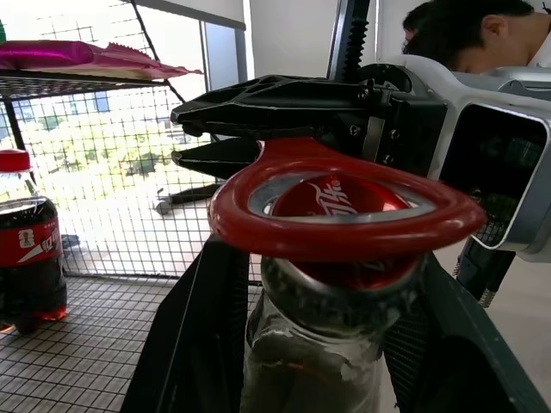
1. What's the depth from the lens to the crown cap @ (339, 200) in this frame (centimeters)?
The camera is 6.8 centimeters from the crown cap @ (339, 200).
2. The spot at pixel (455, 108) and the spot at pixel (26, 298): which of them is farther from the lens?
The spot at pixel (26, 298) is deeper.
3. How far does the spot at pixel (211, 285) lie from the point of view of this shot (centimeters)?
Roughly 6.8 centimeters from the viewpoint.
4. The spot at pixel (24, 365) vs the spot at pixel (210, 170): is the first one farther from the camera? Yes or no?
yes
